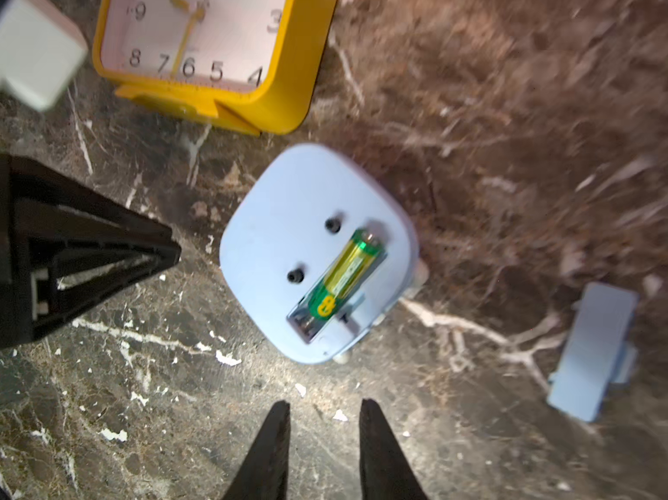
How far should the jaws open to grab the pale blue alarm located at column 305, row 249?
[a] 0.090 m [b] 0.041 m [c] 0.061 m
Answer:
a
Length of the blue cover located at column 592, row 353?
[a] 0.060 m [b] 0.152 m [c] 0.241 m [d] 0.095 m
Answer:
a
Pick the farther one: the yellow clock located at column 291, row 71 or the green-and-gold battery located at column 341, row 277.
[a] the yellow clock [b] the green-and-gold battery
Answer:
a
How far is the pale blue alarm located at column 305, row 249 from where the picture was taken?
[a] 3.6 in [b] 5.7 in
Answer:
b
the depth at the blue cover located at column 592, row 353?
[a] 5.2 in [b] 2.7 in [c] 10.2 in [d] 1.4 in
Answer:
a
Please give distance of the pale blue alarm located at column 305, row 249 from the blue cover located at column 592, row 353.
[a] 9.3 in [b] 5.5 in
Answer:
b
